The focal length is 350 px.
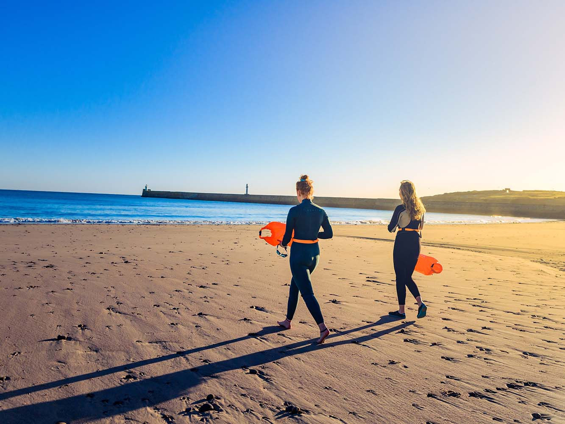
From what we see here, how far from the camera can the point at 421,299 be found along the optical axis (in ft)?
19.5

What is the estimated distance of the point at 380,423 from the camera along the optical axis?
2.69m

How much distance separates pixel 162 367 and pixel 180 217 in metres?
32.2

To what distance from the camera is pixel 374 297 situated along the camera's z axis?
21.6 ft

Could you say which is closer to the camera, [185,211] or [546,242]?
[546,242]

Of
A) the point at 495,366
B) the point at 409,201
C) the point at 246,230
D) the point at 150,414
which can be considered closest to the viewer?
the point at 150,414

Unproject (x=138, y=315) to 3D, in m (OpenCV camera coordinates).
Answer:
(-2.05, 1.48, 4.98)

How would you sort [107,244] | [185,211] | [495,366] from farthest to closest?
[185,211] → [107,244] → [495,366]

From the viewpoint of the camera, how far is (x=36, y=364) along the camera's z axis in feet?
11.2

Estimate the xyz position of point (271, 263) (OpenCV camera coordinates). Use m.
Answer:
(-0.29, 1.42, 9.55)

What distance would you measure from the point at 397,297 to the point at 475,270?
440 cm

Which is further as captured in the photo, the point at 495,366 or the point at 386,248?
the point at 386,248

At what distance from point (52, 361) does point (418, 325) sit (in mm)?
4590

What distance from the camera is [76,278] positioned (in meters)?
6.92

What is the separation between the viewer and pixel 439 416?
2812 mm

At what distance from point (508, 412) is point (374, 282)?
4948 millimetres

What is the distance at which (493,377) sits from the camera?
138 inches

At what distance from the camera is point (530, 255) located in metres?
13.3

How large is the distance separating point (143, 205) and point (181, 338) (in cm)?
6637

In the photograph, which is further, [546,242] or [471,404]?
[546,242]

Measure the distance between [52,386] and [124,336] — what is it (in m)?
1.16

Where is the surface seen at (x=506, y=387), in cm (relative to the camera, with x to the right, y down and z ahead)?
(214, 167, 333)

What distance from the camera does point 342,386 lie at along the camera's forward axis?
10.7ft
